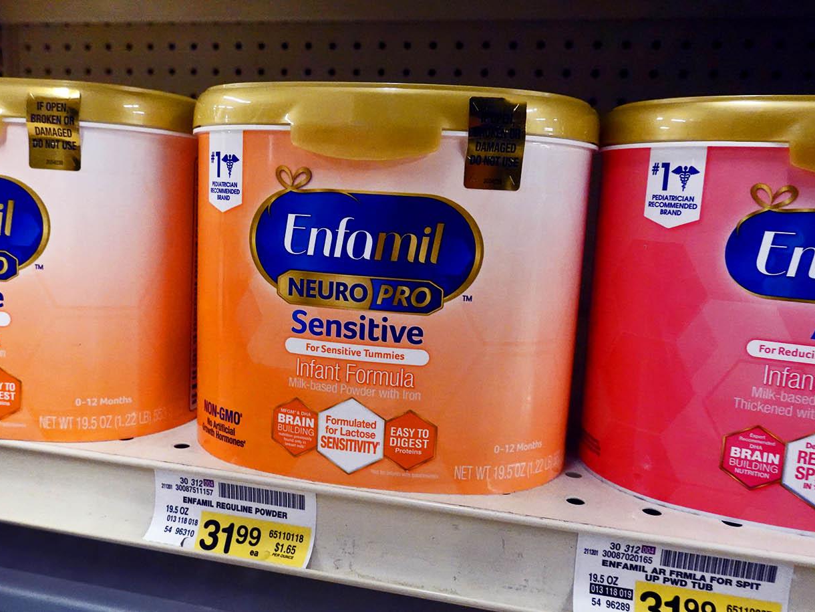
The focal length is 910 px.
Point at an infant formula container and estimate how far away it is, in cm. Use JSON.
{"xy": [390, 279], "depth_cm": 33.8}
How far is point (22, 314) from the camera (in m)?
0.37
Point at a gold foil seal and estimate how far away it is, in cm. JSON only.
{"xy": [495, 144], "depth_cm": 33.0}
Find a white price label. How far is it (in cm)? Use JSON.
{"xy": [233, 519], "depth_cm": 35.9}
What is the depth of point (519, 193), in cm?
33.6
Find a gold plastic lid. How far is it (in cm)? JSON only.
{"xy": [381, 114], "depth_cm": 32.8}
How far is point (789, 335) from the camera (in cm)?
31.6
